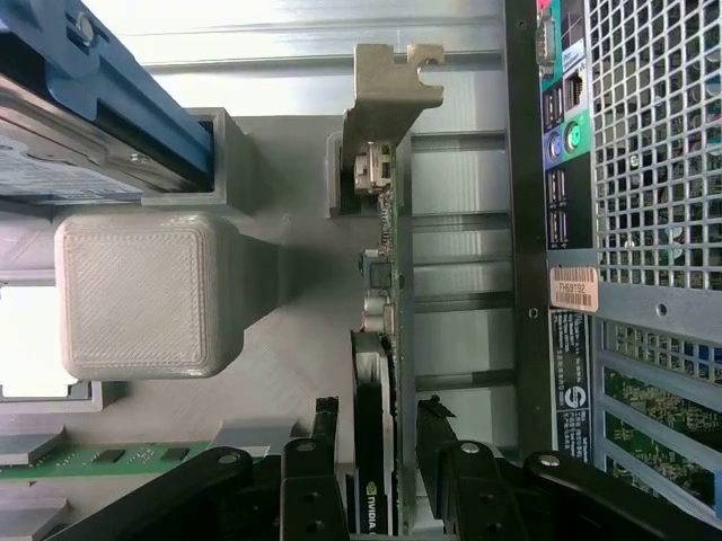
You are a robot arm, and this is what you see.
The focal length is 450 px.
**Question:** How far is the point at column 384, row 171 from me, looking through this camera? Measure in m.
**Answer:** 0.135 m or so.

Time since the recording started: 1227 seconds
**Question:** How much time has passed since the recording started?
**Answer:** 1227 seconds have passed since the recording started.

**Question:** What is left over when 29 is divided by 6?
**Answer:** The remainder is 5.

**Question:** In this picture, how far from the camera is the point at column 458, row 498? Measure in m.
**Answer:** Its depth is about 0.083 m.

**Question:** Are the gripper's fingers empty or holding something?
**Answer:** Holding something

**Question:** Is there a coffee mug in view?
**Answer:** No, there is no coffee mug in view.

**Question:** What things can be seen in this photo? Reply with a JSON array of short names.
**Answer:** ["graphics card", "black gripper fingers", "computer case with metal mesh", "rear ports", "barcode label", "translucent rounded block", "blue and black part", "green circuit board strip"]

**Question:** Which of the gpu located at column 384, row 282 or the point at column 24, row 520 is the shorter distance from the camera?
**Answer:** Looks like the gpu located at column 384, row 282.

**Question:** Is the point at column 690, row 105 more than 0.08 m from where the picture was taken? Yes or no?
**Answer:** yes

